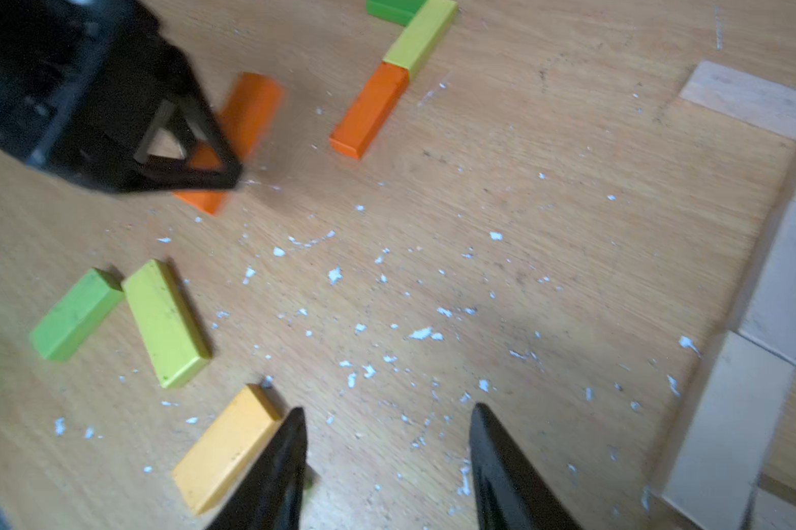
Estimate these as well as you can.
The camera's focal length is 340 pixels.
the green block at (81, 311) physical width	0.03m
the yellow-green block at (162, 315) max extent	0.09m
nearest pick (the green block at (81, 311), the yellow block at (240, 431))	the yellow block
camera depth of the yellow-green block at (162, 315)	0.24m
